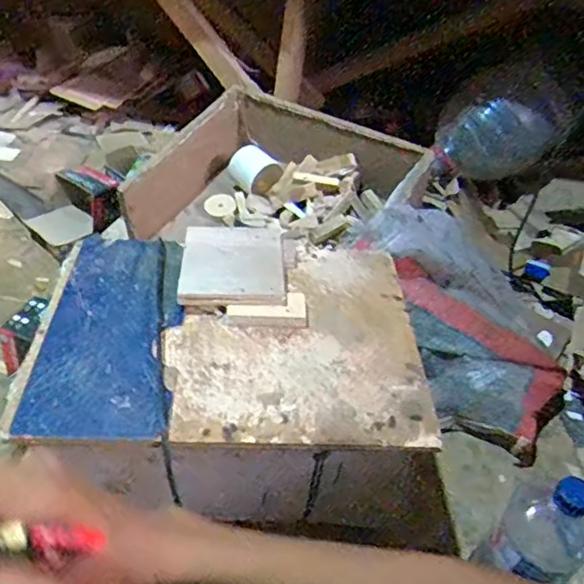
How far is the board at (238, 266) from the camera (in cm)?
79.7
